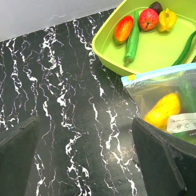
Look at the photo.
Estimate how far the bag at [195, 98] sits to the left or right of the gripper tips. Round it. Answer in a sentence.
Laterally, the bag at [195, 98] lies away from the gripper tips by 0.21 m right.

Along the gripper's pointing direction, would the bag at [195, 98] lie beyond a 0.3 m advance?
no

